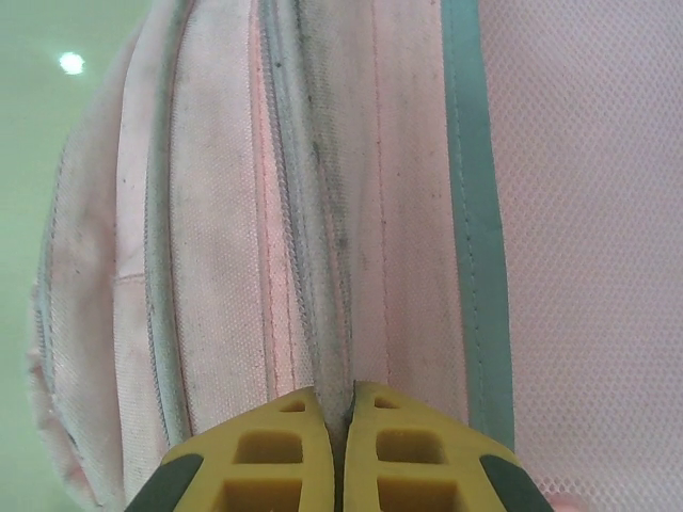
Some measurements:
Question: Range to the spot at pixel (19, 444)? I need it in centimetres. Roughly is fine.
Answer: 26 centimetres.

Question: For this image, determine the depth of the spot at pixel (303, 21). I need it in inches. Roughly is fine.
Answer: Close to 3 inches.

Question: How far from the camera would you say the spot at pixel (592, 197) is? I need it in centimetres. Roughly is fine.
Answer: Close to 10 centimetres.

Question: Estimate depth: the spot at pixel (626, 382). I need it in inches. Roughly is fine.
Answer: It's about 4 inches away.

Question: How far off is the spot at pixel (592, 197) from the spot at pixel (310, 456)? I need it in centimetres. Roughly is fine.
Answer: My estimate is 9 centimetres.

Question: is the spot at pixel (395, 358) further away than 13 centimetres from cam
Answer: no

